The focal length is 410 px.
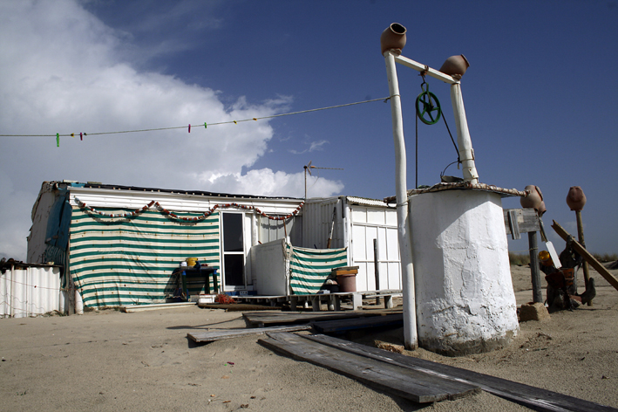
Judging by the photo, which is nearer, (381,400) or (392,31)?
(381,400)

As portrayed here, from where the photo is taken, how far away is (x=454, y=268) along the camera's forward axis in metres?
4.98

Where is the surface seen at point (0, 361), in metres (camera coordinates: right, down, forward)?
(-3.84, 1.94, 5.07)

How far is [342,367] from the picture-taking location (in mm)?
4152

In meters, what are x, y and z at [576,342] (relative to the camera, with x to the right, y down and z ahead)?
(3.23, 1.65, 4.92)

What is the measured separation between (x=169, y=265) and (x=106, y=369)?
289 inches

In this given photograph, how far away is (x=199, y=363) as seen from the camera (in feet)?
16.4

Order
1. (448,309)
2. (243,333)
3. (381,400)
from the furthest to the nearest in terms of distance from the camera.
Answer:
(243,333) > (448,309) > (381,400)

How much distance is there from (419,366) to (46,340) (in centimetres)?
575

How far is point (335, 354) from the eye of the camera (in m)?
4.72

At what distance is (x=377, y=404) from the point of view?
331 cm

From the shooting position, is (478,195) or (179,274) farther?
(179,274)

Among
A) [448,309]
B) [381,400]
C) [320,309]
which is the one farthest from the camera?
[320,309]

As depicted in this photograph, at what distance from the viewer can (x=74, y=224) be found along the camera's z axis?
424 inches

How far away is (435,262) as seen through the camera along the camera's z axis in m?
5.07

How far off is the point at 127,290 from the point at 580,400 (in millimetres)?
10779

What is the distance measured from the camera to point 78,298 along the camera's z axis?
10.4m

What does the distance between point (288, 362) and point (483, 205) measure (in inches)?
121

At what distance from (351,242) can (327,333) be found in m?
6.49

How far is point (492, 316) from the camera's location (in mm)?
5012

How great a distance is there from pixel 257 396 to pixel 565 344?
3739mm

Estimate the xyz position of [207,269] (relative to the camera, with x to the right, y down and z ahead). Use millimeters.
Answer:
(-2904, 1815, 11719)
